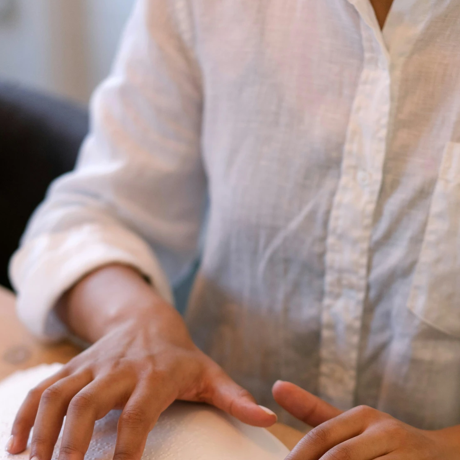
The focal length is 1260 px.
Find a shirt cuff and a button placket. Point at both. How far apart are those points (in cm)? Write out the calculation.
Shirt cuff: pixel (73, 265), depth ≈ 102.0 cm
Button placket: pixel (353, 228), depth ≈ 95.1 cm
Offset across the image ≈ 22.1 cm
Depth offset = 102.0 - 95.1 = 6.9 cm
Straight-line distance = √(offset across the image² + depth offset²) = √(22.1² + 6.9²) = 23.2 cm
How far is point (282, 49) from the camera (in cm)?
94.7
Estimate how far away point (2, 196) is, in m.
1.326
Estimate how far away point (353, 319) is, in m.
0.993
